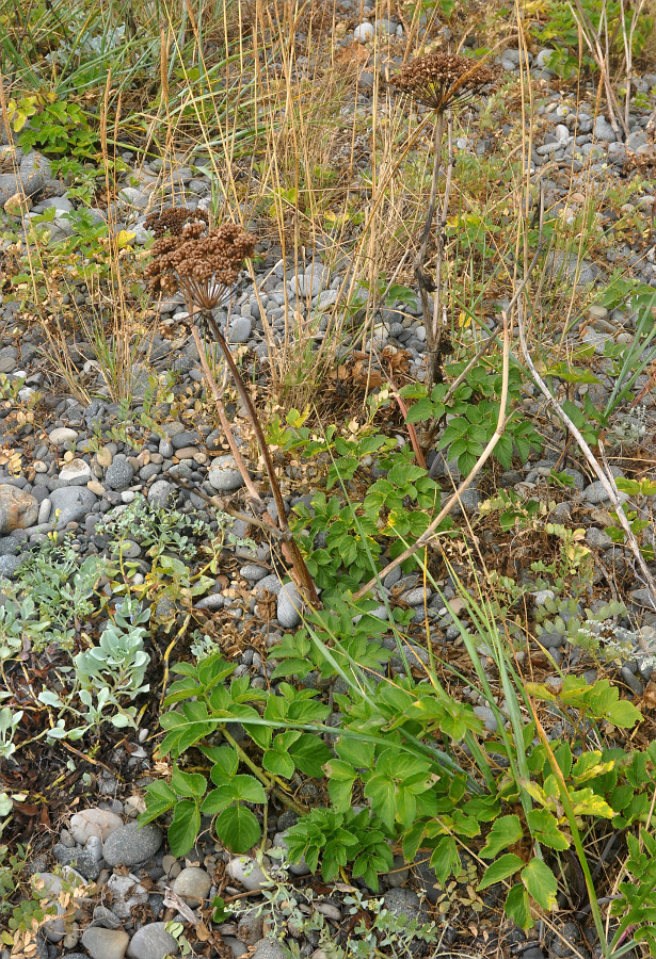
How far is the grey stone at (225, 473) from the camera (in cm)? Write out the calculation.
Edge pixels: (216, 457), (231, 492)
Physical size ~ 11.1 cm
Apparent size = sqrt((231 - 216)**2 + (492 - 457)**2) = 38 px
Focal length ~ 820 px
Depth = focal length * physical size / apparent size = 820 * 11.1 / 38 = 239.5 cm
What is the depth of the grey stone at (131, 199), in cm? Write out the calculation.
Edge pixels: (120, 189), (148, 204)
Physical size ~ 12.3 cm
Apparent size = sqrt((148 - 120)**2 + (204 - 189)**2) = 32 px
Depth = focal length * physical size / apparent size = 820 * 12.3 / 32 = 315.2 cm
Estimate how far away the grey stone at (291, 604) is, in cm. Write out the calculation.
Edge pixels: (290, 581), (290, 628)
Physical size ~ 11.9 cm
Apparent size = 628 - 581 = 47 px
Depth = focal length * physical size / apparent size = 820 * 11.9 / 47 = 207.6 cm
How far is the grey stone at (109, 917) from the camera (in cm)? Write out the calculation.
Edge pixels: (92, 920), (121, 920)
Physical size ~ 5.8 cm
Apparent size = 121 - 92 = 29 px
Depth = focal length * physical size / apparent size = 820 * 5.8 / 29 = 164.0 cm
